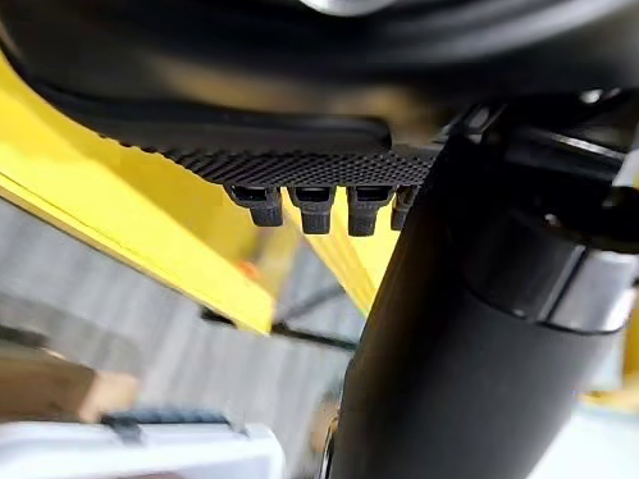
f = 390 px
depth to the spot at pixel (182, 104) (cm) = 5.8
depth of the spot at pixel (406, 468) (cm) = 6.7
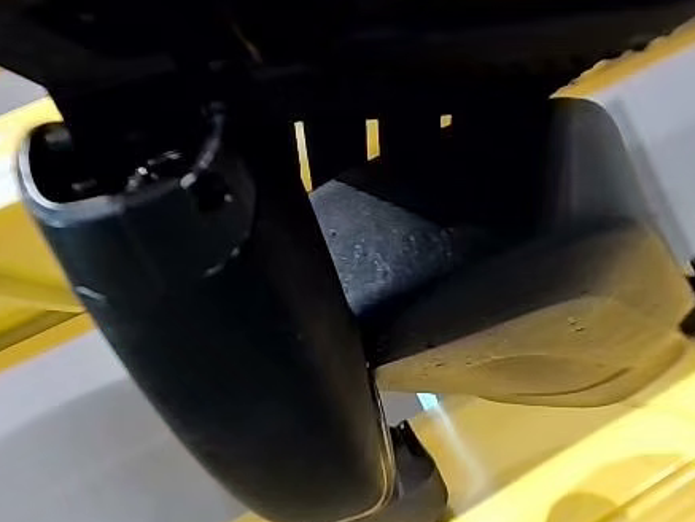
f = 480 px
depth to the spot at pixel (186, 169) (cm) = 5.9
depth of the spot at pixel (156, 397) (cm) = 7.3
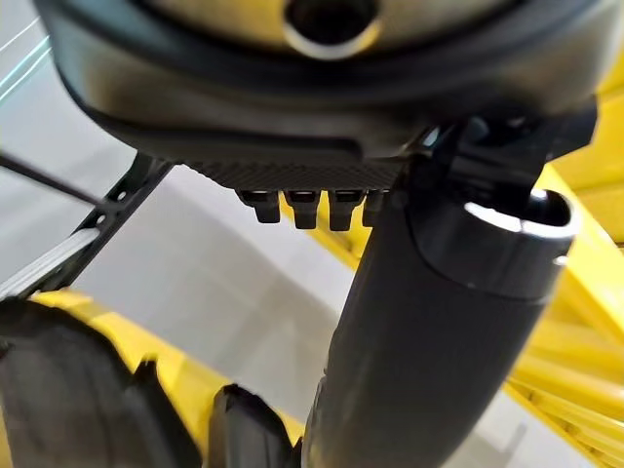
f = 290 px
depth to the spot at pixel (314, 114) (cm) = 5.1
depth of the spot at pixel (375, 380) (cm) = 7.1
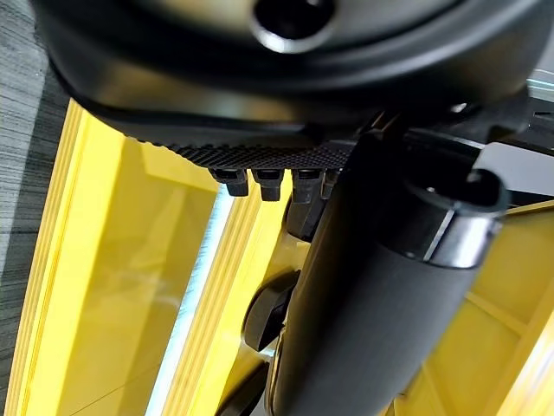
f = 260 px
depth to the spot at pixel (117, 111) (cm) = 5.8
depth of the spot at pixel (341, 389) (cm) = 7.2
